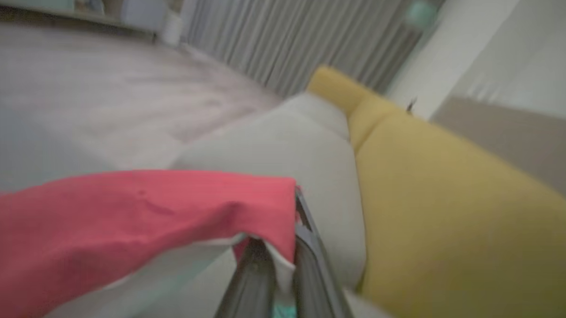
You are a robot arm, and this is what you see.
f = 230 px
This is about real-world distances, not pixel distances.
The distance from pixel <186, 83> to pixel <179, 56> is eighty-five centimetres.
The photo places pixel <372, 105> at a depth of one hundred eighty-six centimetres.
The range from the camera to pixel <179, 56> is two hundred sixty-eight centimetres.
